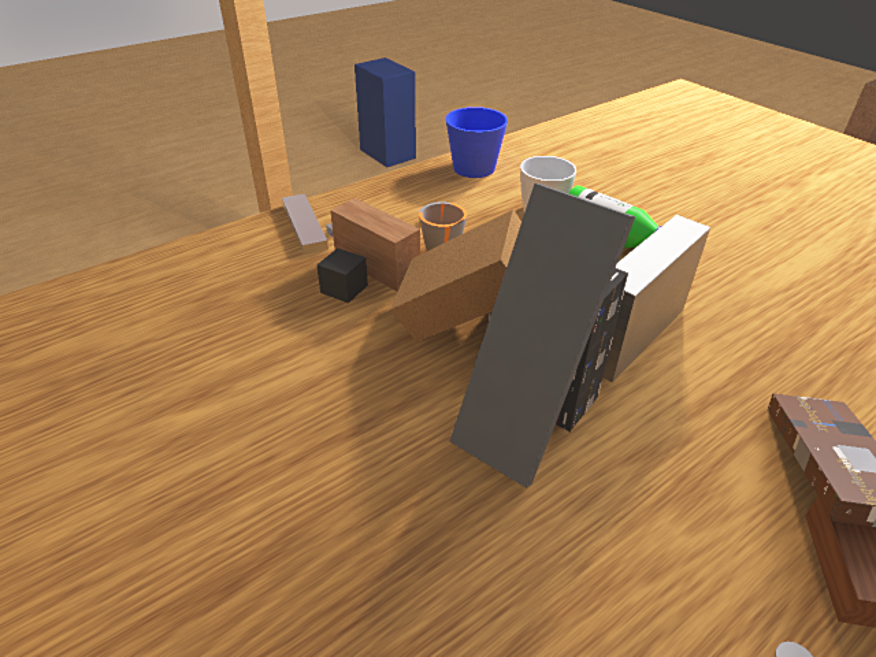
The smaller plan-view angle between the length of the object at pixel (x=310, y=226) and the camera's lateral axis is 68 degrees.
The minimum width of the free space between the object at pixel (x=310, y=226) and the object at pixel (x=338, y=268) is 6.0 cm.
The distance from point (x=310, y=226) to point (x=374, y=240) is 14.0 cm.
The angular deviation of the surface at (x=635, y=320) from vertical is 1 degree.
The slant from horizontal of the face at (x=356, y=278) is 90 degrees.
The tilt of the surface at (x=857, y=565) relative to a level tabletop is 0 degrees.
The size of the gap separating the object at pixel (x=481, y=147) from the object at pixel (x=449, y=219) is 16.5 cm.
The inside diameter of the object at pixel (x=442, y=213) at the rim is 5.0 cm.
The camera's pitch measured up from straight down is 50 degrees.
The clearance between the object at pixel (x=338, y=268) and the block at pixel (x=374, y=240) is 1.4 cm.
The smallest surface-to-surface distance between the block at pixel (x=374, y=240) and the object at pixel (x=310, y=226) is 1.9 cm.
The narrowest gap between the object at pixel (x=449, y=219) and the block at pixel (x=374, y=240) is 2.8 cm.
